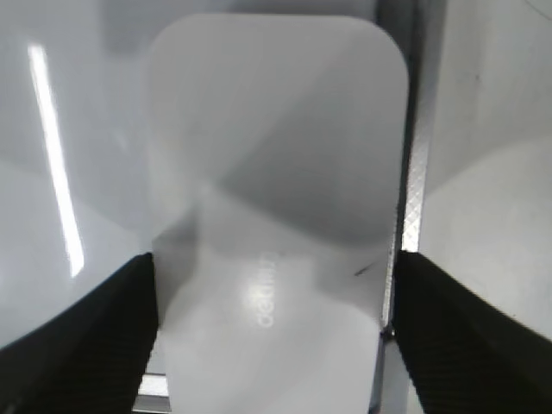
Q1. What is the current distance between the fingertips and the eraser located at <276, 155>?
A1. 41 mm.

